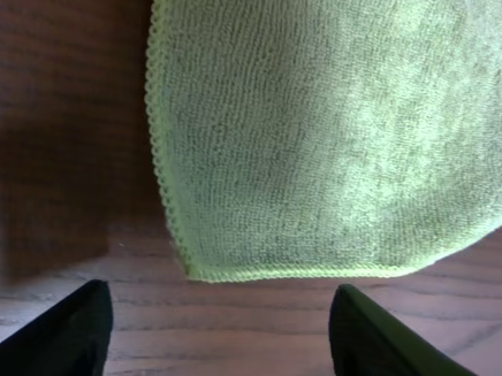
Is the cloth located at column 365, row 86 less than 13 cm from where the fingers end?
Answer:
Yes
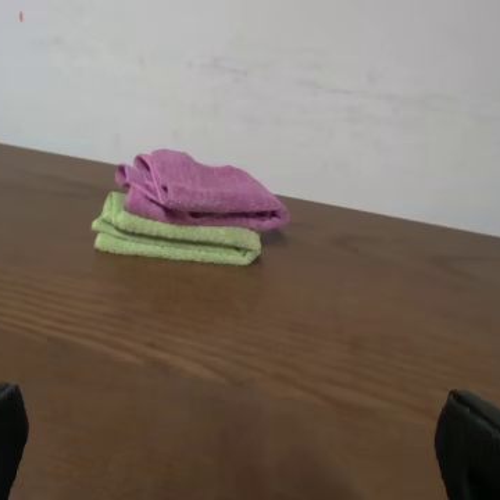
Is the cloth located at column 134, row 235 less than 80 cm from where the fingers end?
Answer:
Yes
